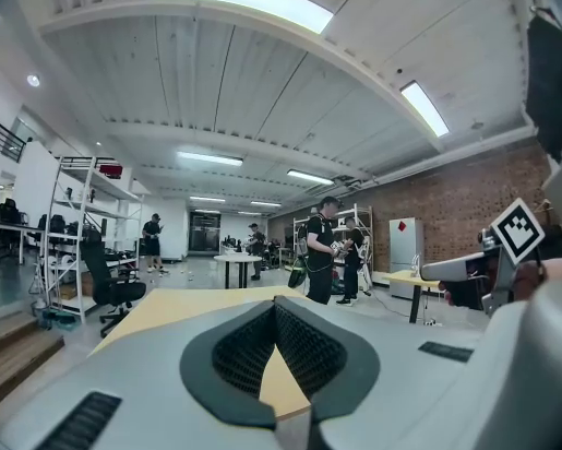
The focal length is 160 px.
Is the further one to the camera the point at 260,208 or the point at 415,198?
the point at 260,208

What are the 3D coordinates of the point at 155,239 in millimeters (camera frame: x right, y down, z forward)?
(-3563, 443, 3968)

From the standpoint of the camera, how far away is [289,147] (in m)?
2.853

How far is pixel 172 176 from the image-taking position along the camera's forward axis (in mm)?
3715

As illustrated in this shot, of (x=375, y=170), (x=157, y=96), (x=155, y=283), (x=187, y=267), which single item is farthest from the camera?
(x=187, y=267)

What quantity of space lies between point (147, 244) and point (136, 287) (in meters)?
3.155

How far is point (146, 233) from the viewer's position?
3.705 meters

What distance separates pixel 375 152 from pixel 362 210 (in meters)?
1.424

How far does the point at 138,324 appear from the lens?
0.467 meters

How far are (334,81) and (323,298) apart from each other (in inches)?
96.33

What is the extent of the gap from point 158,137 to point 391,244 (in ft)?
14.652

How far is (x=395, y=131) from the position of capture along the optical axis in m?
2.150

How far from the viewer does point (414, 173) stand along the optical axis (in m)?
2.841

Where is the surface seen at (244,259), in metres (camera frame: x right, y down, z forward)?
(-0.661, 0.640, 2.963)

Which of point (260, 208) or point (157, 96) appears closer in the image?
point (157, 96)

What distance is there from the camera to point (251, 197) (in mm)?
5599

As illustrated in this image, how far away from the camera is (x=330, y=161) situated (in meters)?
3.270

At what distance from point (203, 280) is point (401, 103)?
483.8 cm

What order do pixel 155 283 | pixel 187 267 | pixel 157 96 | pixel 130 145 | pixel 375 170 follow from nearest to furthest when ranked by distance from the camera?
pixel 157 96 → pixel 130 145 → pixel 155 283 → pixel 375 170 → pixel 187 267

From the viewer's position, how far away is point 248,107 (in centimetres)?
185.2

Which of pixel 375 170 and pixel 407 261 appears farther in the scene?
pixel 375 170

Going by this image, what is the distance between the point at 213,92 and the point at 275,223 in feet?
16.757

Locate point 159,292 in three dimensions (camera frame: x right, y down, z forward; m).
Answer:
(-0.762, 0.434, 0.856)
